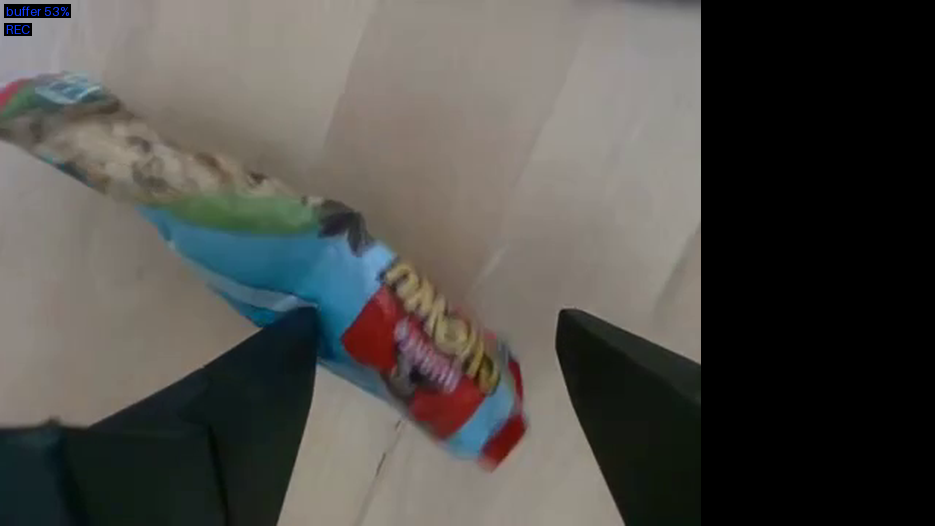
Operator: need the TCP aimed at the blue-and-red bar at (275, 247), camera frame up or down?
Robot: up
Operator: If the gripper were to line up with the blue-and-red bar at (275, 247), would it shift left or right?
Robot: left
